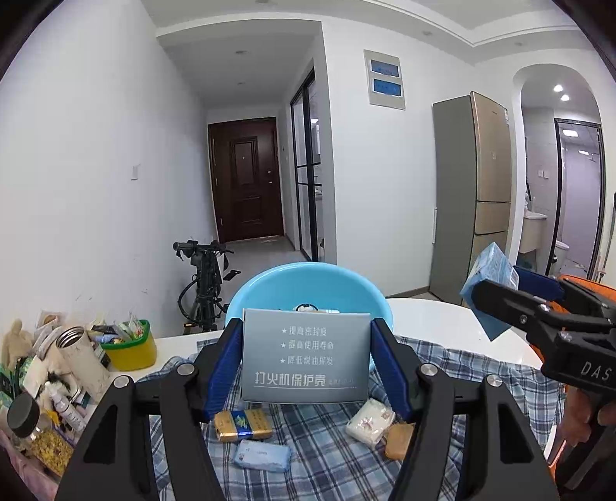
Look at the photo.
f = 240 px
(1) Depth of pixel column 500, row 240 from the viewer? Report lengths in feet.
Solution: 5.0 ft.
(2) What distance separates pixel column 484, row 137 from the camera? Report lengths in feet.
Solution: 4.0 ft.
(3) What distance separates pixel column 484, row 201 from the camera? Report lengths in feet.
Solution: 4.5 ft.
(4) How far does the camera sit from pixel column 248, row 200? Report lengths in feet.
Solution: 13.4 ft.
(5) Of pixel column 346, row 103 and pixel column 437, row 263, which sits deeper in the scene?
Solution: Pixel column 437, row 263.
